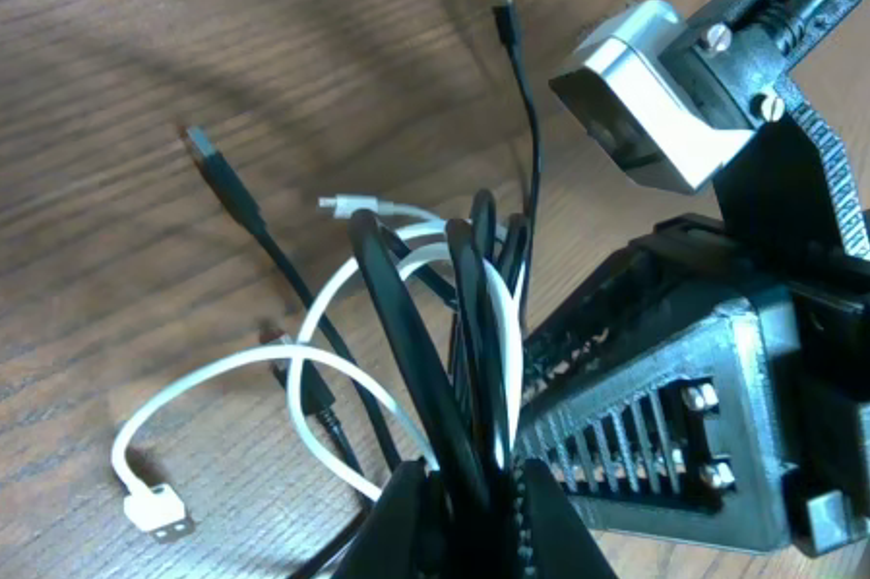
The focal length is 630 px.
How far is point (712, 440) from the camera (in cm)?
14.4
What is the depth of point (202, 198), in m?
0.24
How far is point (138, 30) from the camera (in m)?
0.24
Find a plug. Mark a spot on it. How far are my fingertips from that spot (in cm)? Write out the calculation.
Where the fingertips would meet: pixel (469, 496), depth ≈ 9.5 cm
Plug: pixel (154, 508), depth ≈ 21.4 cm
Forward = object depth - fingertip depth = 21.4 - 9.5 = 11.9 cm
Right of the fingertips ≈ -10.9 cm
Down from the fingertips ≈ 4.7 cm
Distance = √(forward² + right² + down²) = √(11.9² + (-10.9)² + 4.7²) = 16.8 cm
